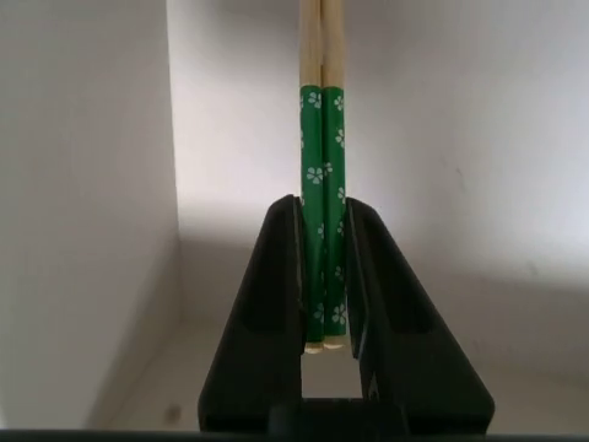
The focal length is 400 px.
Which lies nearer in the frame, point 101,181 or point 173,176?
point 101,181

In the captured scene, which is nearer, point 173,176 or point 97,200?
point 97,200

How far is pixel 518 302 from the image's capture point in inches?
10.00

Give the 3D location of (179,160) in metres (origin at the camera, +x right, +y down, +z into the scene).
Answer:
(-0.068, -0.036, 0.236)

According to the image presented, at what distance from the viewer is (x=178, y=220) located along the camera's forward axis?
0.252m

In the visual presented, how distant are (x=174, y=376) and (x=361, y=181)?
156 millimetres

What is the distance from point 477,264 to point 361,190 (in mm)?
86

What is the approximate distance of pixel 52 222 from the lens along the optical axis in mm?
142

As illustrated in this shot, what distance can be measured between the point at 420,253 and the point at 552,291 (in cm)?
8.4

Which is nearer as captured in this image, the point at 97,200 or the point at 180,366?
the point at 97,200

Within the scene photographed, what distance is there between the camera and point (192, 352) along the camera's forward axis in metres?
0.241

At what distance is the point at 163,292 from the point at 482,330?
0.206 m

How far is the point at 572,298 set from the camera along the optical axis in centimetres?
24.6

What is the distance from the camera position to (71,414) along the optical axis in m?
0.164

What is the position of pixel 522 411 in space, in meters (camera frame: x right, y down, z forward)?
(0.127, 0.107, 0.224)

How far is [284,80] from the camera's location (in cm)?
21.6

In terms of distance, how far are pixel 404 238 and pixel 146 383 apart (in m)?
0.171

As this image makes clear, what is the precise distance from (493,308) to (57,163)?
254mm

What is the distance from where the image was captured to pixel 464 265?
0.251 metres

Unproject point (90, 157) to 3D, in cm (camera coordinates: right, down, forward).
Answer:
(-8.1, -2.5, 15.8)

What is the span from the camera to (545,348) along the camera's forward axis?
0.861 ft
